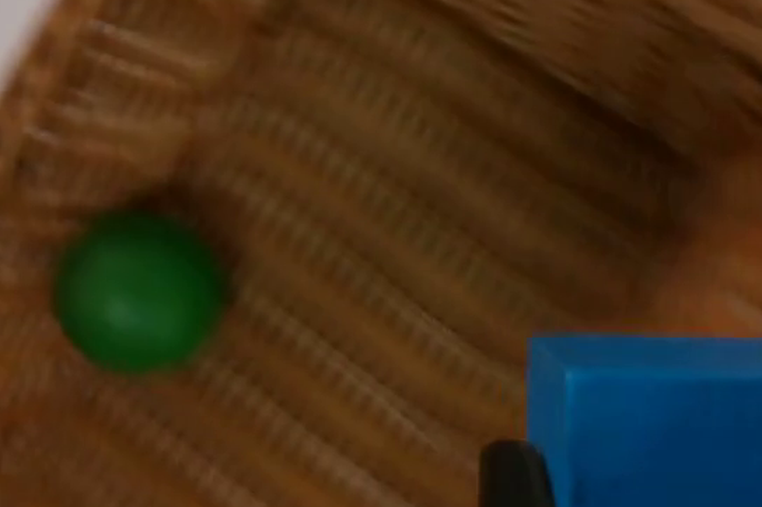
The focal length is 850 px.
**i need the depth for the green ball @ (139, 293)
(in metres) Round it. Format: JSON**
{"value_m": 0.21}

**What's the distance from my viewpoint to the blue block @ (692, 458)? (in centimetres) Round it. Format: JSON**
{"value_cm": 10}

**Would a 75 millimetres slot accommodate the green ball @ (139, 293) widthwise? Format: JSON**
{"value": true}

